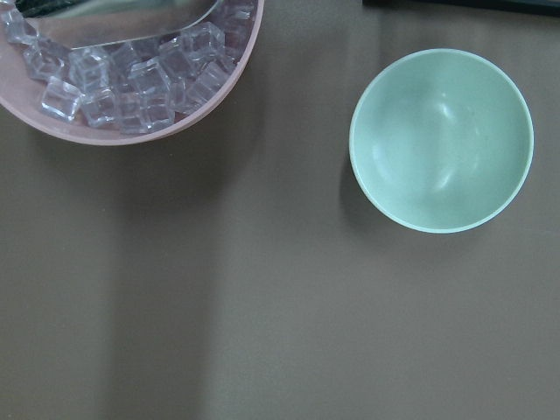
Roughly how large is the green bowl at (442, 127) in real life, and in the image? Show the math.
Actual size ≈ 13.5 cm
Edges: (441, 49), (441, 232)
Apparent size = 232 - 49 = 183 px
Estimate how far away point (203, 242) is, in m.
0.354
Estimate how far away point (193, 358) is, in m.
0.356
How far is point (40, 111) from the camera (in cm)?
28.2
